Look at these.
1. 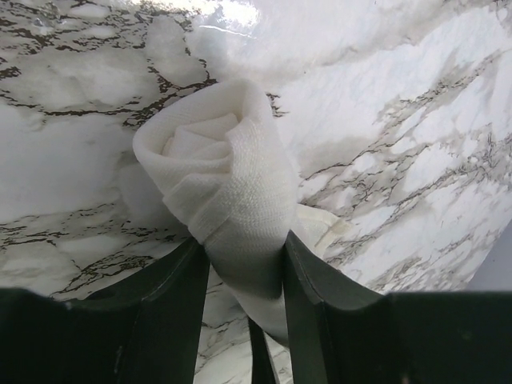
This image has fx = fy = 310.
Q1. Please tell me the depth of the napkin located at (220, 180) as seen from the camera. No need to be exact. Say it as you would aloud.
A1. one hundred eight millimetres

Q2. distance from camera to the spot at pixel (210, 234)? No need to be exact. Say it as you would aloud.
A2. one hundred twenty millimetres

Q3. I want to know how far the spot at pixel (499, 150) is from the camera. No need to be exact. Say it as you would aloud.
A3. three hundred thirty-four millimetres

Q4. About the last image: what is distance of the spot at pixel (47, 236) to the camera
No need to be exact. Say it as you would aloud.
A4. one hundred fourteen millimetres

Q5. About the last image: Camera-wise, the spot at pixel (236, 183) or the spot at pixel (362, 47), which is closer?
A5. the spot at pixel (236, 183)

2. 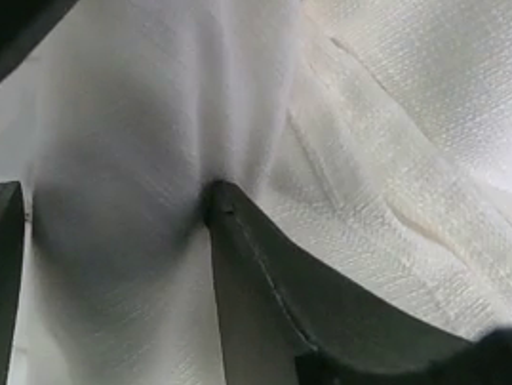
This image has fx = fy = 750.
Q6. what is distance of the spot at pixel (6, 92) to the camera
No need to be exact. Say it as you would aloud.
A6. one hundred forty-five millimetres

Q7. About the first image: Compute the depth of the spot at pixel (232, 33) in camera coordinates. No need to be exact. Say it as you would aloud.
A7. one hundred fifteen millimetres

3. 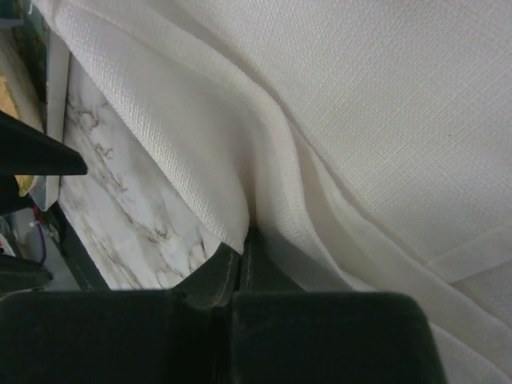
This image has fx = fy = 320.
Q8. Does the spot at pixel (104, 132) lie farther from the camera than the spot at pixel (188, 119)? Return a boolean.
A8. true

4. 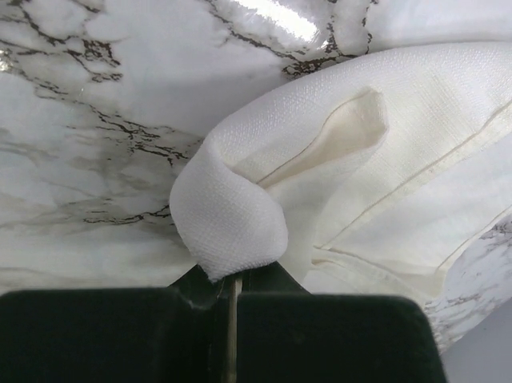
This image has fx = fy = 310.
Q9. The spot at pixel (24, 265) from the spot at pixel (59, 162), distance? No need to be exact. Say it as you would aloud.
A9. fifty millimetres

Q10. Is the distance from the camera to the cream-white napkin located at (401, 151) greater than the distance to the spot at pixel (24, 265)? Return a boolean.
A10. true

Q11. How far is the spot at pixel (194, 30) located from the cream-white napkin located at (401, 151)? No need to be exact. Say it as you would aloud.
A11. one hundred twenty-one millimetres

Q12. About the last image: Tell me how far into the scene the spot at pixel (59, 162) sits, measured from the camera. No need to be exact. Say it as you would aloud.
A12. one hundred one millimetres

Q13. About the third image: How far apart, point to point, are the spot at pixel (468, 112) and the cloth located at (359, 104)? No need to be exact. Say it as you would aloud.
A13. twenty-nine millimetres

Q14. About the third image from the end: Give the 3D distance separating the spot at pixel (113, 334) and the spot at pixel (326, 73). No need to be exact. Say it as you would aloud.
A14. seventy-two millimetres

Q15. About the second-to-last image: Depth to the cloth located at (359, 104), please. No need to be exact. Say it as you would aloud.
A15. ninety-eight millimetres

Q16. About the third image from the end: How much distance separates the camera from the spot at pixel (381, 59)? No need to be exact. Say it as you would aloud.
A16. one hundred forty millimetres

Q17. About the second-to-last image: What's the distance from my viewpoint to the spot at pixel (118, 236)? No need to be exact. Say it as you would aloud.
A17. two hundred ninety-six millimetres

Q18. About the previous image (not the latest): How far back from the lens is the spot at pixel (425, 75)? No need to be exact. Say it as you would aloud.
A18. eighty-five millimetres

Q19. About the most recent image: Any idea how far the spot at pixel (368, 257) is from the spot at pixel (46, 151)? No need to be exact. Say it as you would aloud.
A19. one hundred ninety-eight millimetres

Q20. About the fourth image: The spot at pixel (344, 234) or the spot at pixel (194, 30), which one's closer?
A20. the spot at pixel (194, 30)

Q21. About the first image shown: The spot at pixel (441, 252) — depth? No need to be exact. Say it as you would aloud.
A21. four hundred millimetres

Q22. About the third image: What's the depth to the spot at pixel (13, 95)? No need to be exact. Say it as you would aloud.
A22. two hundred thirty-two millimetres

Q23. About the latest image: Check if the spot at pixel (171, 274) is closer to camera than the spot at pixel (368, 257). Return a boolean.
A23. true

